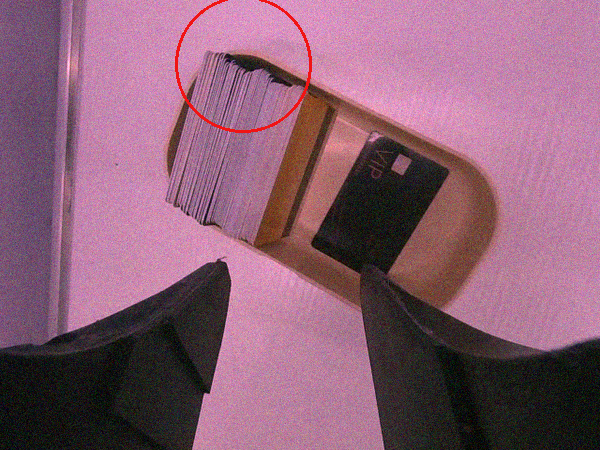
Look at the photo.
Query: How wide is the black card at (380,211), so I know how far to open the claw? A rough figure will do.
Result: approximately 54 millimeters
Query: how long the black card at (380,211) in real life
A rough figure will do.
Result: approximately 85 millimeters
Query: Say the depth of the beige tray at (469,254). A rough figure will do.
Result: approximately 228 millimeters
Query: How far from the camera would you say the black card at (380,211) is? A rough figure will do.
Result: approximately 236 millimeters
